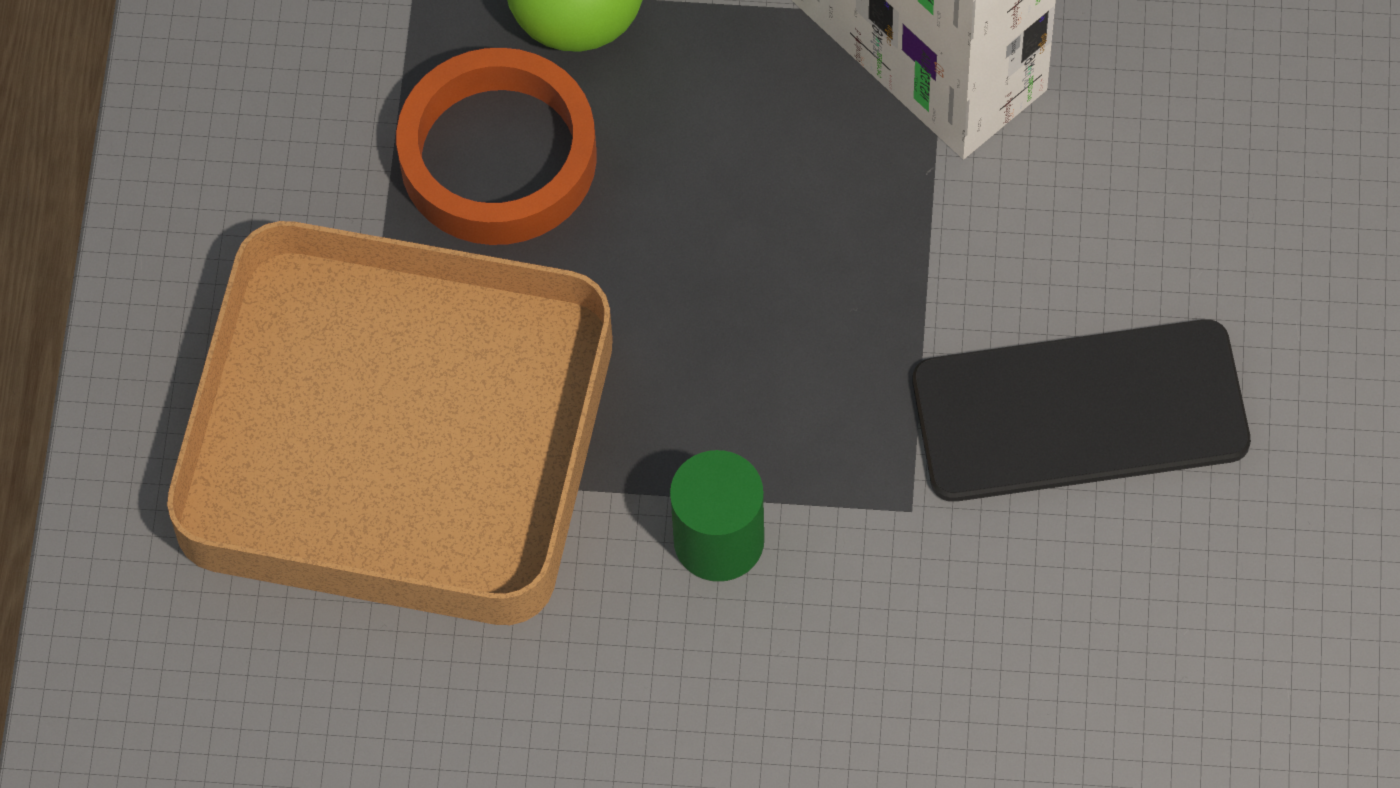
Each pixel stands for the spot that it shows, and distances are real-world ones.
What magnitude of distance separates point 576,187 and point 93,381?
0.25m

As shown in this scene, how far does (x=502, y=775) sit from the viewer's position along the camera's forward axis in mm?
2107

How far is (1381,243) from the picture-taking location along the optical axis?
2.21 meters

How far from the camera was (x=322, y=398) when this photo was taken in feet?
7.18

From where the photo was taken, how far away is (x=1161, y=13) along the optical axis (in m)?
2.27

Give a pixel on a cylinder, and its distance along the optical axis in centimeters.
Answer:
[717,515], 210.0 centimeters

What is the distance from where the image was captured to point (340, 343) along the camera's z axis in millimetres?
2200

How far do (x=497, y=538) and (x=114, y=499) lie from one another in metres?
0.18

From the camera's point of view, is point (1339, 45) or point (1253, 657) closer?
point (1253, 657)

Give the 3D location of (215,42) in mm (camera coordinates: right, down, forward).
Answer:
(-242, -176, 2277)

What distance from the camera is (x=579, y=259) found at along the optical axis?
222.0cm

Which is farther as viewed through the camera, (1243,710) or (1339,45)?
(1339,45)

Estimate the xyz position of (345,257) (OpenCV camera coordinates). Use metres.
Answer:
(-0.172, -0.066, 2.214)

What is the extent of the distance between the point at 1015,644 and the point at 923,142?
26.9cm

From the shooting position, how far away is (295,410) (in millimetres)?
2185

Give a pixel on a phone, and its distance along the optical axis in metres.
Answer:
(1080, 410), 2.170 metres

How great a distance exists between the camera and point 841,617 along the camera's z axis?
213.7 centimetres

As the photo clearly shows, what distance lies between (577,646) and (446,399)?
142mm
